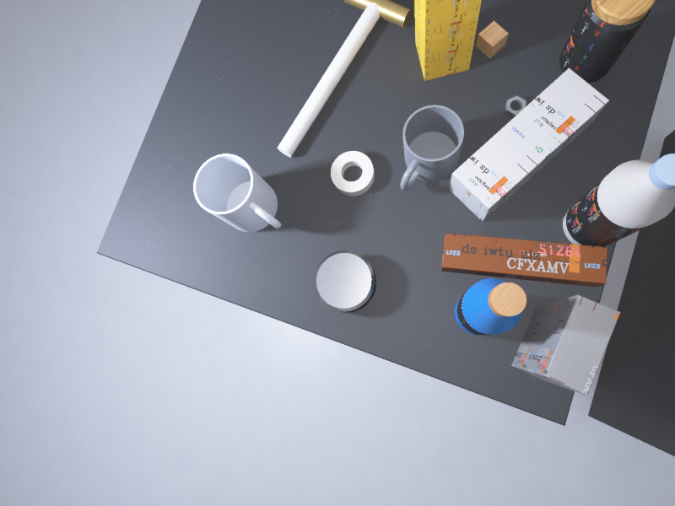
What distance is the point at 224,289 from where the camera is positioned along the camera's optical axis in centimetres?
70.2

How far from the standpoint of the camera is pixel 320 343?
1570mm

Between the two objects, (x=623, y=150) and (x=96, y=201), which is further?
(x=96, y=201)

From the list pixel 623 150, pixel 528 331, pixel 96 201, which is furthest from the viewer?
pixel 96 201

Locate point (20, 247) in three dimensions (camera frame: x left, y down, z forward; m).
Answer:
(1.265, -0.022, 1.847)

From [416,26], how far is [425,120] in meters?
0.14

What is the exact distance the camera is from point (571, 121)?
1.926ft

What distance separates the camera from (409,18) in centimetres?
72.1

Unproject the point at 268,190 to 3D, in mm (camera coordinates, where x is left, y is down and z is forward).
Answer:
(100, -92, 675)

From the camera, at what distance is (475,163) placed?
1.966 feet

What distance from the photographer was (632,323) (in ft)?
4.24

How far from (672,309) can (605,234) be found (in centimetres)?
76.1

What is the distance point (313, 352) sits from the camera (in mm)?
1568

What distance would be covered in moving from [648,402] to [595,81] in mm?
810

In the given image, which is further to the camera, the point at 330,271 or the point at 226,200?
the point at 226,200

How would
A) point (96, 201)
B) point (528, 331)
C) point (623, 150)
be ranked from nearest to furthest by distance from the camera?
1. point (528, 331)
2. point (623, 150)
3. point (96, 201)

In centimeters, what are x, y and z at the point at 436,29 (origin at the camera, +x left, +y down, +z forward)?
(-12.6, -28.5, 58.9)

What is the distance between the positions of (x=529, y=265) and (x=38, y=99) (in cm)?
214.7

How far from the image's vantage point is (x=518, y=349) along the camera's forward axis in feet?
2.00

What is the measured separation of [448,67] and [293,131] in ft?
0.81

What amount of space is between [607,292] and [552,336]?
3.753 ft

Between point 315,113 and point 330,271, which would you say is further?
point 315,113

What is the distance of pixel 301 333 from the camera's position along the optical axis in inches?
62.47
